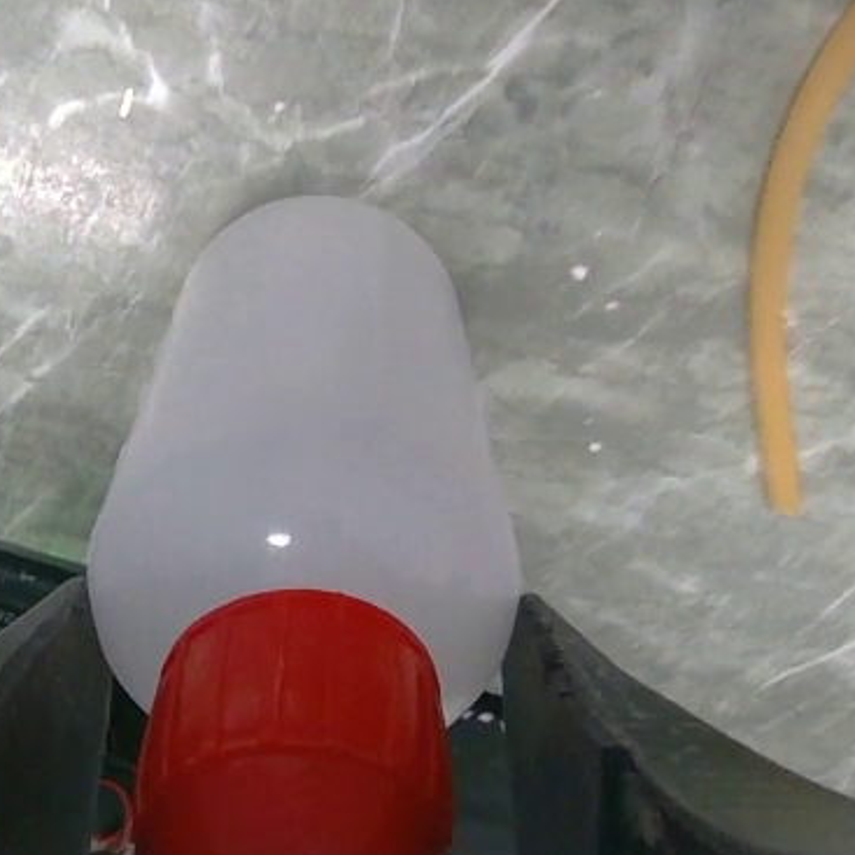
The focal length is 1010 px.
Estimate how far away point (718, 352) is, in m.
0.225
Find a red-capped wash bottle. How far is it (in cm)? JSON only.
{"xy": [299, 564], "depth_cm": 11.6}
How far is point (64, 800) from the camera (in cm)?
11.0
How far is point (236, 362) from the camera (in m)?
0.144
